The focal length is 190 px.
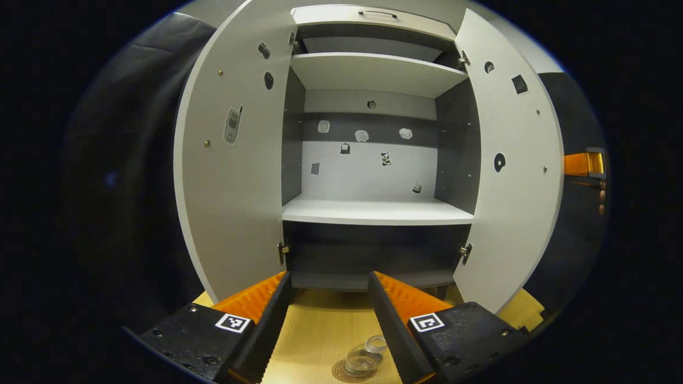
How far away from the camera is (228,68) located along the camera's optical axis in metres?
0.141

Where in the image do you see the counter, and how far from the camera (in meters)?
(318, 331), 0.352 meters

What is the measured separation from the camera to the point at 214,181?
0.540 ft

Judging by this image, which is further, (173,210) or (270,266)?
(173,210)

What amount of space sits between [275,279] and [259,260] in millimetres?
175

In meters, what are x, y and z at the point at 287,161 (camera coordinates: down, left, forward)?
(-0.090, 0.137, 0.457)

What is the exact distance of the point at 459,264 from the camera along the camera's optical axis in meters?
0.382

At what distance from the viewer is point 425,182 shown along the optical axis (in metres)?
0.644

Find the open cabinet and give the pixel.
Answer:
(374,156)

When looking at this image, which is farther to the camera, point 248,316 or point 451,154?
point 451,154

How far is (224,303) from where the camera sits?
78 millimetres

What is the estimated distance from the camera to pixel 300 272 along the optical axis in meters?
0.444

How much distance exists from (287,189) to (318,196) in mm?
178

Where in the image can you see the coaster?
[349, 374]

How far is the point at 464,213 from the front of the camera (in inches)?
16.57

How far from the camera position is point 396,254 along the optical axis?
55.5cm

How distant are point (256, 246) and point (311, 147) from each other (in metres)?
0.451

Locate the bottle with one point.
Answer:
(364, 358)

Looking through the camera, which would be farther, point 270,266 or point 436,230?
point 436,230

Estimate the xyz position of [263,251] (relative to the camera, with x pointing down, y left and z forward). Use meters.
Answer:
(0.117, 0.134, 0.290)

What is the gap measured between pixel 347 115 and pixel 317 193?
32.9cm
